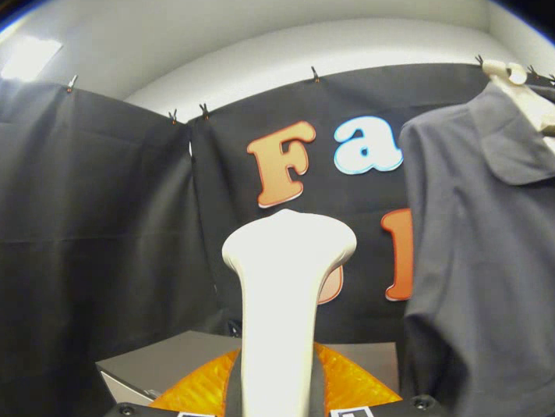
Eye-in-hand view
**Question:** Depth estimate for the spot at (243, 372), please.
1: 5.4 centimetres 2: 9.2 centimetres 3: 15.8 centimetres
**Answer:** 2

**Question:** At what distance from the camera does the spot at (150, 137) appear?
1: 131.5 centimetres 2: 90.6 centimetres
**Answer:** 2

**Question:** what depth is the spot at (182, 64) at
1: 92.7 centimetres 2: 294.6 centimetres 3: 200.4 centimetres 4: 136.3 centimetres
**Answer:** 3

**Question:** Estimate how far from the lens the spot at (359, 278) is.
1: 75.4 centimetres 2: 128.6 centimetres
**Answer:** 1

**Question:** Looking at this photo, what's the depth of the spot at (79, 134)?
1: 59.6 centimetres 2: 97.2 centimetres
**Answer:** 1

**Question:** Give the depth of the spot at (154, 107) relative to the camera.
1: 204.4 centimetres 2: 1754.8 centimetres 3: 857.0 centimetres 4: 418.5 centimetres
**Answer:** 1

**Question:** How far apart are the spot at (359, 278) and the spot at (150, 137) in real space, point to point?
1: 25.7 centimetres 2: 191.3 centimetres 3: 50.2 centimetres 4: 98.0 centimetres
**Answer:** 4

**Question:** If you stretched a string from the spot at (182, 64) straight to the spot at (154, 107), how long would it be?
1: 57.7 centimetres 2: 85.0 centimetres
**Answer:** 1

